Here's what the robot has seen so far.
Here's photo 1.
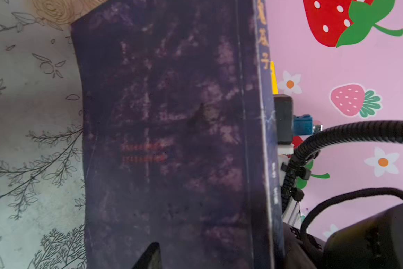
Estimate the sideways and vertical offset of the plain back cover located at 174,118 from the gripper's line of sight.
Left: 0.02 metres, up: 0.04 metres

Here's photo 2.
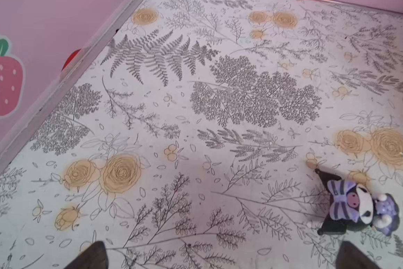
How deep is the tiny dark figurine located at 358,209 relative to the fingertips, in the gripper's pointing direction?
0.07 metres

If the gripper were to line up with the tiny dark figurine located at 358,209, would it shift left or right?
Right

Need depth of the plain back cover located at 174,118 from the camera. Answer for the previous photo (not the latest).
0.11 metres

